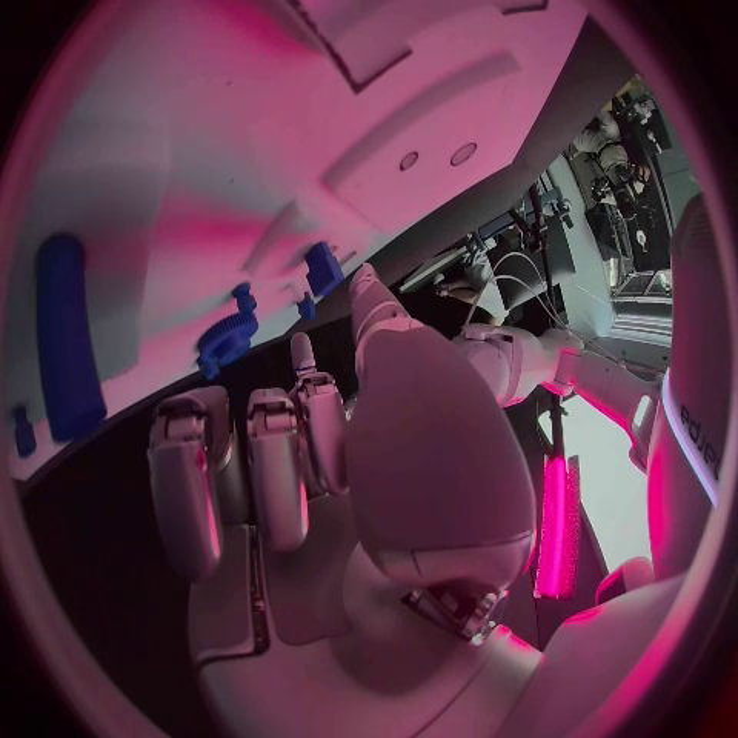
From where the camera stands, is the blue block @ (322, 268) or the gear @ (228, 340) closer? The blue block.
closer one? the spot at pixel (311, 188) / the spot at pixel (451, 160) The spot at pixel (311, 188).
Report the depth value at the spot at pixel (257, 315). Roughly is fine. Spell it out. Two hundred millimetres.
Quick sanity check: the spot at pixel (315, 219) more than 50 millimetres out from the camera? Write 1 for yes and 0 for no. 1
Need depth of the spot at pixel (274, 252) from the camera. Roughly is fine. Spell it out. One hundred nine millimetres.
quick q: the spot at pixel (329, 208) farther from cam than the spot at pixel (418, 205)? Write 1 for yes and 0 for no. 0
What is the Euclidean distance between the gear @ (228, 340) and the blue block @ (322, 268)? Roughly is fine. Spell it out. One hundred seven millimetres.
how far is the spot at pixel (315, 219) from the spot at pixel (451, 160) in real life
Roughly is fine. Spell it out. One hundred millimetres.
